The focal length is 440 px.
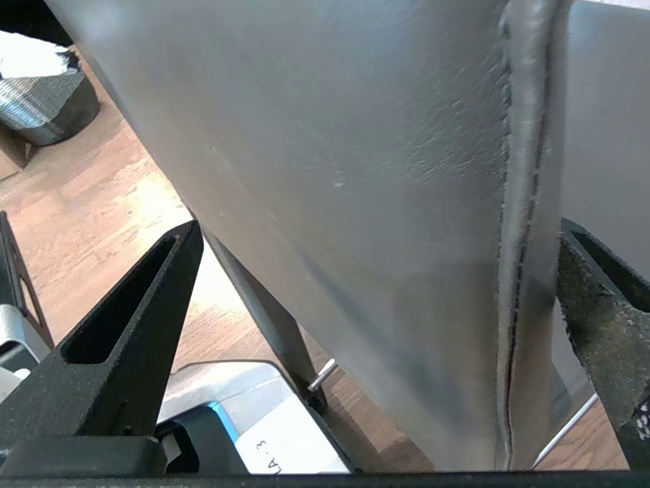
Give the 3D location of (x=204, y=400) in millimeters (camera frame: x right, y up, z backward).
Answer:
(-170, -220, -612)

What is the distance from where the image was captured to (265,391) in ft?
1.954

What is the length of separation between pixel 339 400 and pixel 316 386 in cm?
10.2

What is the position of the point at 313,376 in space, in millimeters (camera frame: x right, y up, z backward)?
(-20, -216, -710)

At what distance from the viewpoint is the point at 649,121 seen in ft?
0.971

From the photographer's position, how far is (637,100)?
309 millimetres

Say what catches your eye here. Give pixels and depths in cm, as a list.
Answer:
- slim grey stool leg [273, 326]: 57.1 cm

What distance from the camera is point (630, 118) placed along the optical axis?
11.91 inches

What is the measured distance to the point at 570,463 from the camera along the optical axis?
0.647 metres

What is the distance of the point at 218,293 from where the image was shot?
1.042m

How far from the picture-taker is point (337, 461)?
52.2cm

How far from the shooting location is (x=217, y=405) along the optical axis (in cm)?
60.3
